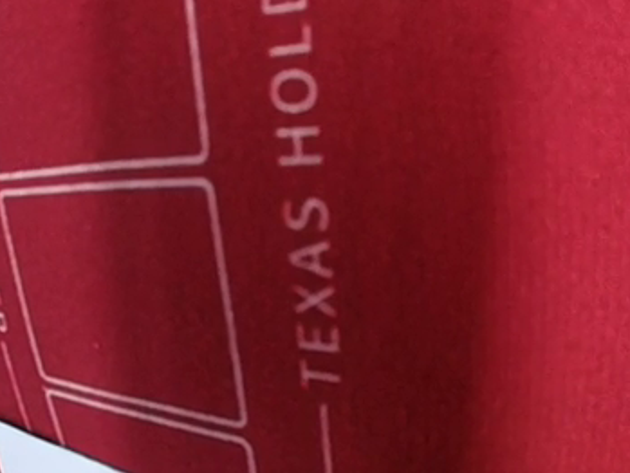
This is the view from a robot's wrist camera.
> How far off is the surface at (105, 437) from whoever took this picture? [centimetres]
10 centimetres or so.
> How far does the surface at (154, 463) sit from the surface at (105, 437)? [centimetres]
approx 1 centimetre
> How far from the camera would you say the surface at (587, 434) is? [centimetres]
Somewhere near 6 centimetres.
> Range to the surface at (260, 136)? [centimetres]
About 7 centimetres from the camera.
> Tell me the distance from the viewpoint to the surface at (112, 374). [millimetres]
About 91 millimetres.
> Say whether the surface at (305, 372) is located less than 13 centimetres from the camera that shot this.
yes
